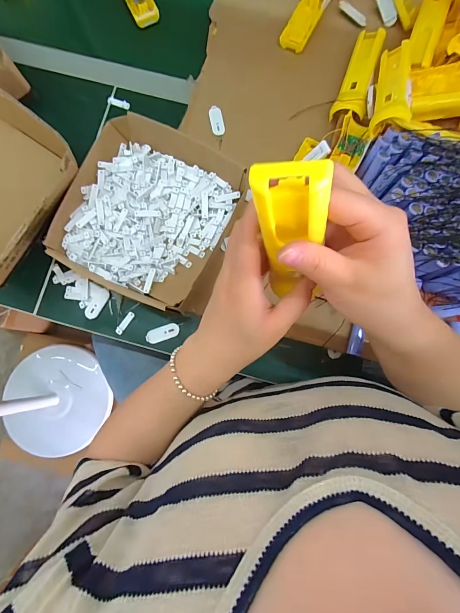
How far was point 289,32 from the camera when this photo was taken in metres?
0.513

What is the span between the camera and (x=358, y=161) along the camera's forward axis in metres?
0.432

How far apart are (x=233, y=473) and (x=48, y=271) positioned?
41.3cm

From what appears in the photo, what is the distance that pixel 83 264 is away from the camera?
440 millimetres

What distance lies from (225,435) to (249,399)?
2.10 inches

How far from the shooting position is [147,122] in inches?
17.41

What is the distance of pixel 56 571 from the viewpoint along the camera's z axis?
21.0cm

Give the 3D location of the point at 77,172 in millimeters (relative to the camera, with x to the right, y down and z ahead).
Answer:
(-213, -187, 435)

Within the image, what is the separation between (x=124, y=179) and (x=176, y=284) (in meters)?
0.170

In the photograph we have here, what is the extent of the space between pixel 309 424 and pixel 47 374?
44.31 inches

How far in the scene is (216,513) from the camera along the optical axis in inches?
8.08

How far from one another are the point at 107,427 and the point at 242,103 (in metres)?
0.520

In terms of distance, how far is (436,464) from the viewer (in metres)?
0.200

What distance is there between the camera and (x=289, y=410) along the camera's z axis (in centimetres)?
27.4

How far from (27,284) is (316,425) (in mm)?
458

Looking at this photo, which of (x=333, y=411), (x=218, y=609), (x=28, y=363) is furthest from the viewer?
(x=28, y=363)

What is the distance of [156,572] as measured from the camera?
18.7 cm

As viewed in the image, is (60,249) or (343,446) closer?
(343,446)

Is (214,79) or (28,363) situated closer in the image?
(214,79)

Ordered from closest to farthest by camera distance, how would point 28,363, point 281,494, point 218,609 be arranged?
point 218,609
point 281,494
point 28,363

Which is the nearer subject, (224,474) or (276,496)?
(276,496)

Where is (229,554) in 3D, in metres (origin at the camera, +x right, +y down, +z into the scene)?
(0.000, 0.145, 0.183)

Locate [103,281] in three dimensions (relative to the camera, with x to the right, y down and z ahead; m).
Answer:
(-0.173, -0.034, 0.428)
